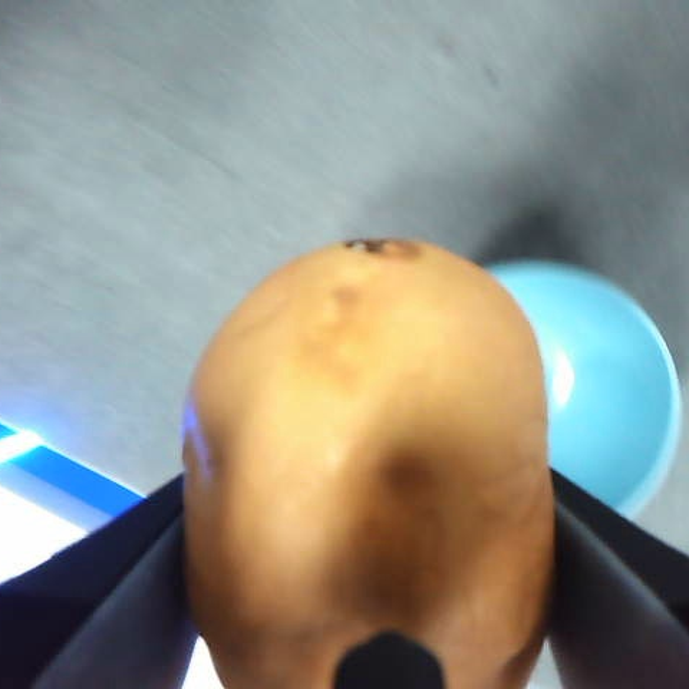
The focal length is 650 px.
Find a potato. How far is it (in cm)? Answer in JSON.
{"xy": [369, 460], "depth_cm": 7.7}
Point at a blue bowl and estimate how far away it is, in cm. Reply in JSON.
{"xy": [606, 379], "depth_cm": 29.2}
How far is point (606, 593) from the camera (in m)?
0.092
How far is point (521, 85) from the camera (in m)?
0.291
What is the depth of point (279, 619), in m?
0.076
